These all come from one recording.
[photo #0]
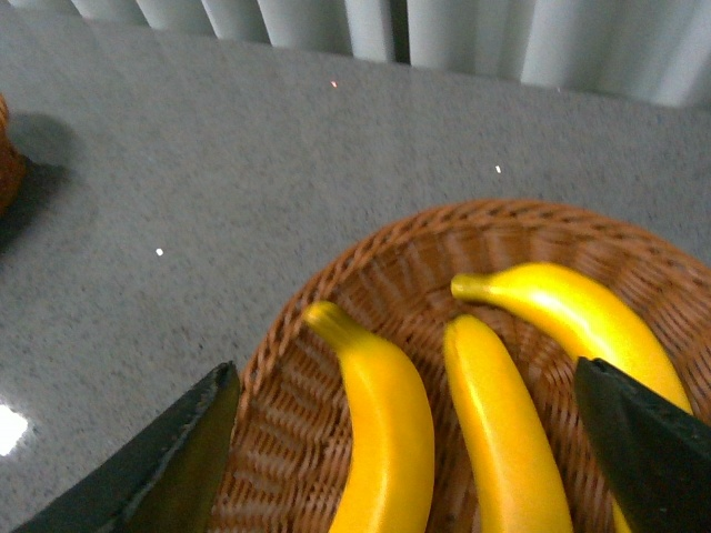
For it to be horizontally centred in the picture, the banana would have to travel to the left.
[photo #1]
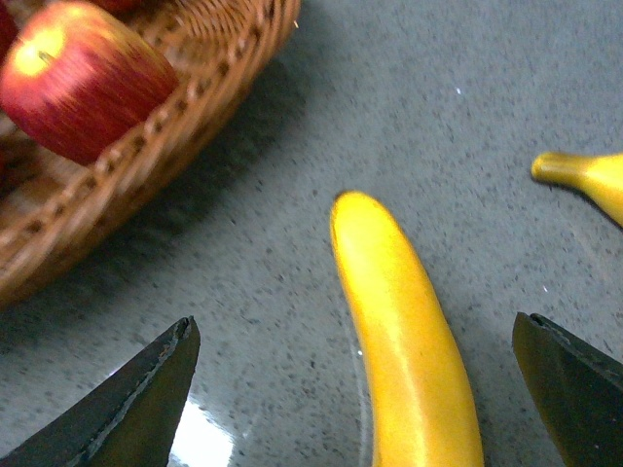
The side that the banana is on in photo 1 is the right.
